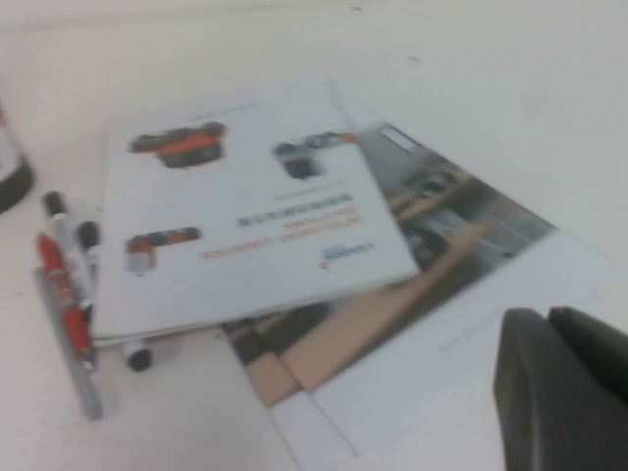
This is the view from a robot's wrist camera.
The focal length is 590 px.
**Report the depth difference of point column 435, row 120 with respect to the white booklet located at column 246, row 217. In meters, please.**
~0.072 m

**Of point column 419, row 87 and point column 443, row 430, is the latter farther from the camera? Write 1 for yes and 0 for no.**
0

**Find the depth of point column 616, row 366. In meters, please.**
~0.090 m

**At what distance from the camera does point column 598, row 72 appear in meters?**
~0.574 m

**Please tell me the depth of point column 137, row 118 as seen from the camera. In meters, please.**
~0.602 m

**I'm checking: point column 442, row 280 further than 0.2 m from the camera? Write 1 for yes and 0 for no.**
1

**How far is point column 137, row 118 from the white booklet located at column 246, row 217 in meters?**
~0.206 m

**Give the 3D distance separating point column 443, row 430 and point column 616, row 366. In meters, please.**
~0.260 m

